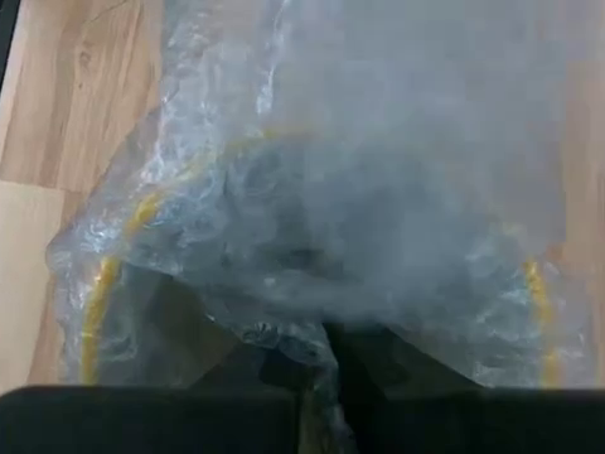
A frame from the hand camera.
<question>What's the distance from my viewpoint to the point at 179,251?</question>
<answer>3.9 inches</answer>
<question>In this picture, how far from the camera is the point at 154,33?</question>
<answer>7.2 inches</answer>
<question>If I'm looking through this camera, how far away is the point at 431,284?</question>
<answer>4.0 inches</answer>
